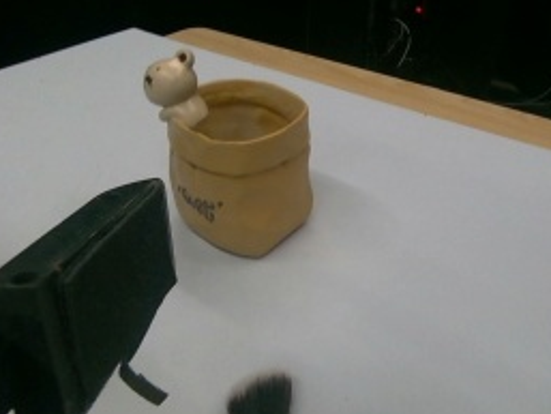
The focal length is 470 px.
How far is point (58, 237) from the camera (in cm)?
6.9
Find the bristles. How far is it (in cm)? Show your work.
Pixel: (262, 410)
Edges: (228, 409), (290, 409)
Apparent span = 290 − 228 = 62 px
Real span ≈ 2.5 cm
Depth = focal length × real span ÷ apparent span = 470 × 2.5 ÷ 62 = 19.0 cm
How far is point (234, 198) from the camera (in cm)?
23.9
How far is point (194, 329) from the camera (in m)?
0.227
